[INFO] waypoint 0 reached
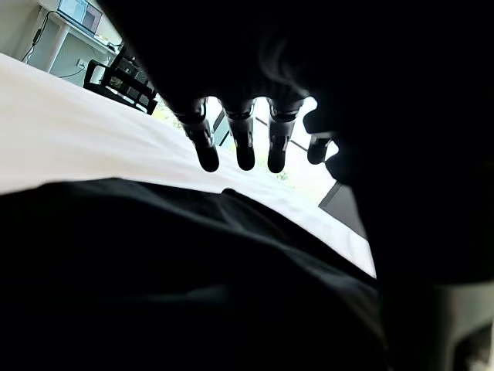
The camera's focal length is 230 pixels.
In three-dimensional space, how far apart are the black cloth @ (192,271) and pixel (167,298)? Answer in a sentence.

Pixel (167,298) lies at a distance from the black cloth @ (192,271) of about 26 mm.

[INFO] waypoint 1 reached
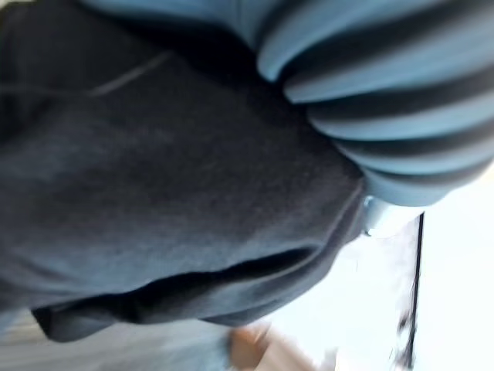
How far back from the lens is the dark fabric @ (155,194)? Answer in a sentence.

Relative to the camera, the dark fabric @ (155,194) sits at a depth of 67 mm.

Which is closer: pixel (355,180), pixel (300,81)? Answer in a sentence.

Of pixel (355,180) and pixel (300,81), the one in front from the camera's view is pixel (300,81).

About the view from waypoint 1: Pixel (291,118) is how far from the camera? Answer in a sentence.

In camera coordinates, pixel (291,118) has a depth of 79 mm.

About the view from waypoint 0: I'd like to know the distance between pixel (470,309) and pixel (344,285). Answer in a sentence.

Measured in 3D, the distance from pixel (470,309) to pixel (344,285) is 111 mm.

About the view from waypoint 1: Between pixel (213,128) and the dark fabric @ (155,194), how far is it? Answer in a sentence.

Pixel (213,128) lies at a distance from the dark fabric @ (155,194) of about 26 mm.

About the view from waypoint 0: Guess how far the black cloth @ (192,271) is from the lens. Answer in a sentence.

The black cloth @ (192,271) has a depth from the camera of 127 mm.

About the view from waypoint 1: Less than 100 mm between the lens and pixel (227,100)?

yes

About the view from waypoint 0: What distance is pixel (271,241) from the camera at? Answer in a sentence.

Seen from the camera, pixel (271,241) lies at a depth of 190 mm.

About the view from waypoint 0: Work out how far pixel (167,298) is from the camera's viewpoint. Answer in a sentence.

The z-distance from the camera to pixel (167,298) is 102 mm.

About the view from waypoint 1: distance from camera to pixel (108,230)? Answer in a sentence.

From where the picture was taken, pixel (108,230) is about 63 mm away.

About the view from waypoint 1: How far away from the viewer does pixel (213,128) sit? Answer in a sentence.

By my estimate, pixel (213,128) is 72 mm from the camera.

